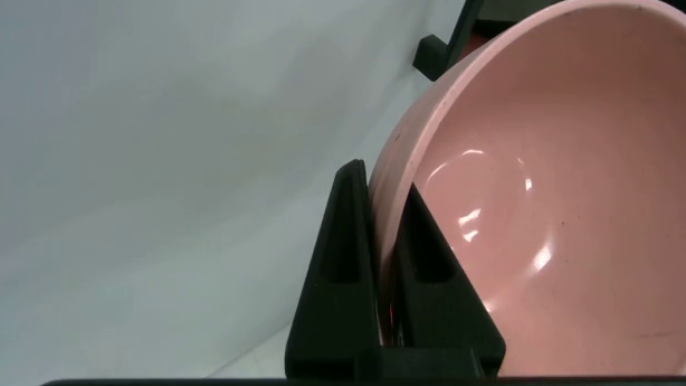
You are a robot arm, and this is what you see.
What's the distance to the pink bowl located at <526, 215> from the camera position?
The pink bowl located at <526, 215> sits 17.3 centimetres from the camera.
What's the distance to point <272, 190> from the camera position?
Point <272, 190> sits 19.7 centimetres from the camera.
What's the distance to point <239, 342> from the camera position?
Point <239, 342> sits 41.1 centimetres from the camera.
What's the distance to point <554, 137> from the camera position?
Point <554, 137> sits 16.1 centimetres from the camera.
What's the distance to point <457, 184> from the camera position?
Point <457, 184> sits 16.2 centimetres from the camera.
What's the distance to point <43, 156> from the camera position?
Point <43, 156> sits 10.2 centimetres from the camera.
